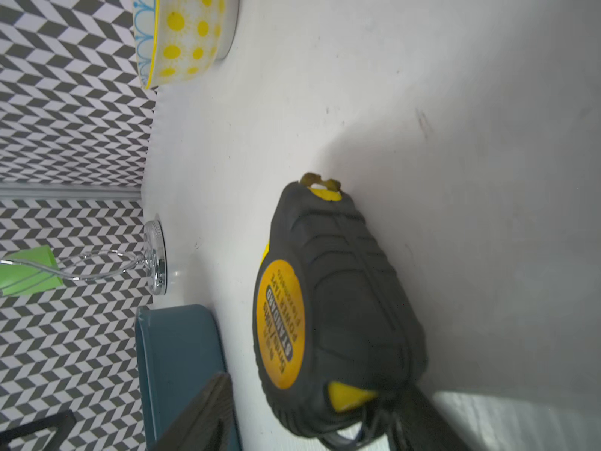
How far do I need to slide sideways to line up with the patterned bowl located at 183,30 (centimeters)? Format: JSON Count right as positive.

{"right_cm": -6.3}

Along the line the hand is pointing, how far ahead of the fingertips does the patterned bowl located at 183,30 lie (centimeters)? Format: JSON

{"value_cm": 11.9}

